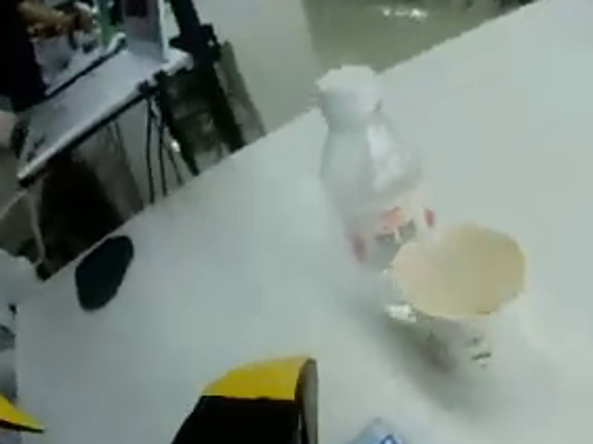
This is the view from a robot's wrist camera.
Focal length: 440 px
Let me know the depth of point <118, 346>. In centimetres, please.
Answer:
approximately 40.2 centimetres
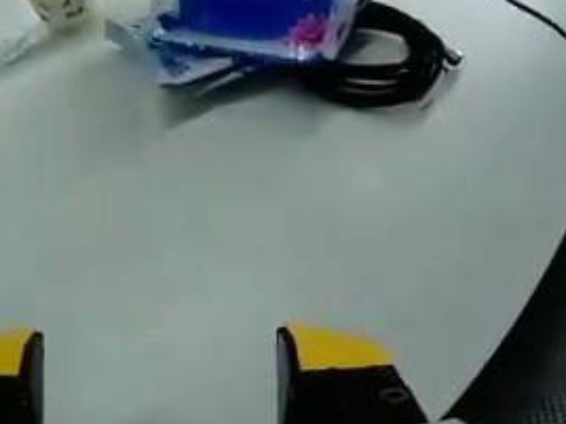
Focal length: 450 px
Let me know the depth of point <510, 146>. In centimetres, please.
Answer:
approximately 25.3 centimetres
